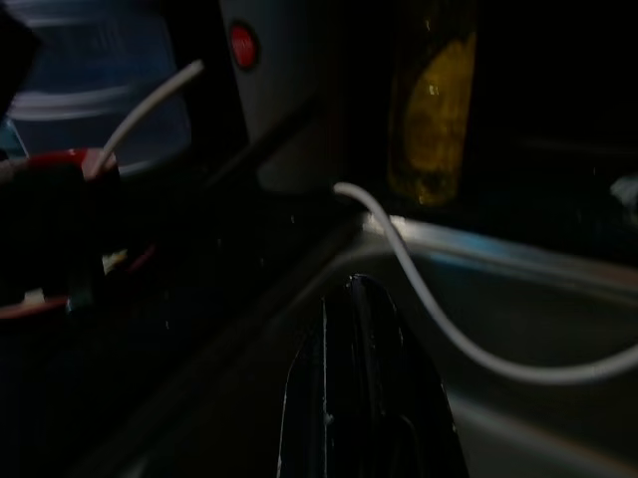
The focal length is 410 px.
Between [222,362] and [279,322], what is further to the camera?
[279,322]

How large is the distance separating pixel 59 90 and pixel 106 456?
0.443 m

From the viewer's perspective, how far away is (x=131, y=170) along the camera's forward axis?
525 mm

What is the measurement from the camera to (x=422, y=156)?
42.2 cm

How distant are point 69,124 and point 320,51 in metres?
0.333

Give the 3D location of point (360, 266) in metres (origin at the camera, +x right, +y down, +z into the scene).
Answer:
(0.040, 0.036, 0.405)

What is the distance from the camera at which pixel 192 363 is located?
27.7 cm

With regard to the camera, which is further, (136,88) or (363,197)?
(136,88)

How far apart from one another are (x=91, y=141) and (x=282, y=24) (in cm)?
30.4

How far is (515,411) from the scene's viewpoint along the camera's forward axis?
39.1 centimetres

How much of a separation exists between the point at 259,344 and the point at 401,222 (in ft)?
0.633

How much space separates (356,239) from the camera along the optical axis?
42.6cm

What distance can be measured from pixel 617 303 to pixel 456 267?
132mm

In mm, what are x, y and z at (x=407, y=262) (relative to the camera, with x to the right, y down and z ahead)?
(84, 31, 391)

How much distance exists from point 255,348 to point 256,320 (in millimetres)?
22

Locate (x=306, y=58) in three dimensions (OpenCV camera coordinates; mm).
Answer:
(-13, -164, 384)

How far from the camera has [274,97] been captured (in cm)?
40.3

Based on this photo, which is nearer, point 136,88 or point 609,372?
point 609,372

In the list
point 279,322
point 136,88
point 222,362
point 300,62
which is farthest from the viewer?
point 136,88

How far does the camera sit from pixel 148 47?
1.708ft

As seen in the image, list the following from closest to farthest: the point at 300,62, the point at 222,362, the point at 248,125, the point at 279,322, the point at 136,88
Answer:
1. the point at 222,362
2. the point at 279,322
3. the point at 300,62
4. the point at 248,125
5. the point at 136,88

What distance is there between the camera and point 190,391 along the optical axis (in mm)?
272

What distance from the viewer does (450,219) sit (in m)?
0.400
